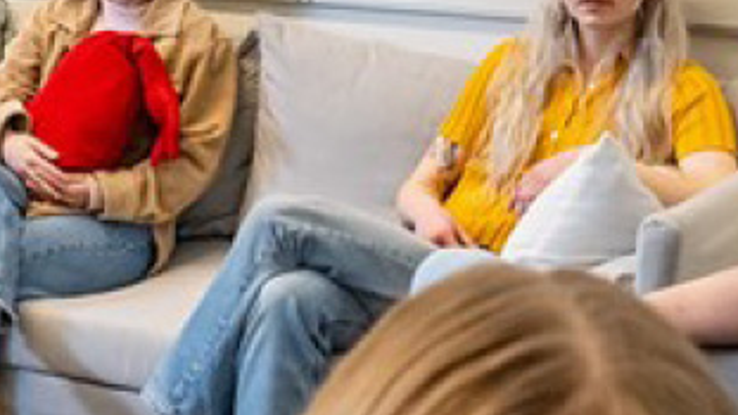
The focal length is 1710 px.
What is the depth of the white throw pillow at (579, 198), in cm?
243.8
